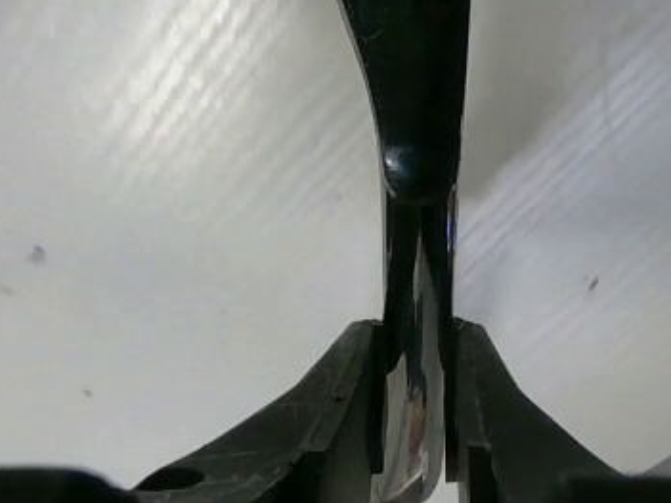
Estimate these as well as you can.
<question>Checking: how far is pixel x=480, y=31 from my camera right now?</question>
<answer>approximately 14.2 cm</answer>
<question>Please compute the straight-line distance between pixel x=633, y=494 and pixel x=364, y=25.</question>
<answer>approximately 8.4 cm</answer>
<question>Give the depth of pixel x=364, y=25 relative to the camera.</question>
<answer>approximately 10.3 cm</answer>
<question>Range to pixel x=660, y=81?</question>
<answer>approximately 14.0 cm</answer>
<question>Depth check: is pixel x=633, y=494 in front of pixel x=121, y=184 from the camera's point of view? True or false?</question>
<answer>true</answer>
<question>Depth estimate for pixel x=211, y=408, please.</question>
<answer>approximately 21.5 cm</answer>
